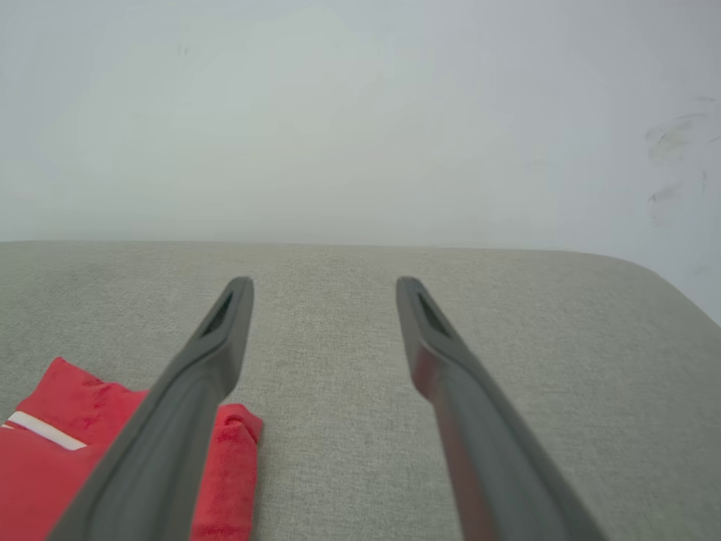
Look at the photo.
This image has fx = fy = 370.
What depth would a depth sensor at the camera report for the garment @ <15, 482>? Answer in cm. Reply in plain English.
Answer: The camera is 20.2cm from the garment @ <15, 482>.
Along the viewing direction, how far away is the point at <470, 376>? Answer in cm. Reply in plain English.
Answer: Depth: 7.8cm.
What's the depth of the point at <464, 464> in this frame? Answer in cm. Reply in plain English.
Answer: About 6.8cm from the camera.
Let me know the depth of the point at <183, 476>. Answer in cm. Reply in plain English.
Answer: Around 5.9cm.
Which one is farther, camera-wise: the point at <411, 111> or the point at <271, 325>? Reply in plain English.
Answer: Farther: the point at <411, 111>
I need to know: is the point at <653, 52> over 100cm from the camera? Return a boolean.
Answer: false
